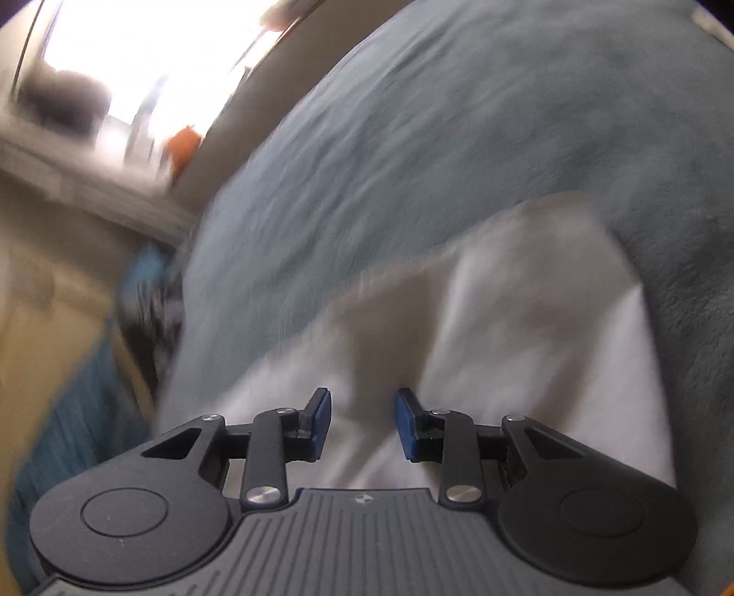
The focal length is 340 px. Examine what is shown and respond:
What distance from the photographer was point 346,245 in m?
0.261

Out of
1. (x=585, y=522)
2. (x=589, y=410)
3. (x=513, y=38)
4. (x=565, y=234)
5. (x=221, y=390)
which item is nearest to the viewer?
(x=585, y=522)

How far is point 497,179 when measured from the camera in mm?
173

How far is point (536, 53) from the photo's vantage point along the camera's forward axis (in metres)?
0.179

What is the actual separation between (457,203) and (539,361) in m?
0.116

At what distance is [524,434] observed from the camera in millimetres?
76

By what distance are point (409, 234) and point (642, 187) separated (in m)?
0.142

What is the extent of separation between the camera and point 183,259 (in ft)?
2.901

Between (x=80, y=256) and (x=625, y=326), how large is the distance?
6.155 ft

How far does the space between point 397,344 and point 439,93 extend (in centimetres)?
23.4

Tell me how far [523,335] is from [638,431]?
0.181ft

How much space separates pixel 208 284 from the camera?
0.533m

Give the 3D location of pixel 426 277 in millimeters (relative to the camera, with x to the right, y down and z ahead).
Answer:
(28, -17, 156)

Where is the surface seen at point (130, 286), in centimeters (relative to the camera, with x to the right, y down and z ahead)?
(-80.9, -9.7, 97.9)

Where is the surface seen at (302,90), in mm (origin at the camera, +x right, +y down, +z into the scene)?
(-250, -888, 1127)

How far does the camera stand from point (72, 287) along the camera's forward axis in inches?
44.22

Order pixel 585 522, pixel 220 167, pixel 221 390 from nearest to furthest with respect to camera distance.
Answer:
pixel 585 522
pixel 221 390
pixel 220 167

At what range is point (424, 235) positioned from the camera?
0.201 meters

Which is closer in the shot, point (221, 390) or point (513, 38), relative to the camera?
point (513, 38)

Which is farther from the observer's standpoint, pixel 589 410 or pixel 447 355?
pixel 447 355

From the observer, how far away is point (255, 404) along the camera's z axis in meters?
0.225

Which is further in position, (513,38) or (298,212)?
(298,212)

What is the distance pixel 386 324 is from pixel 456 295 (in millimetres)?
37
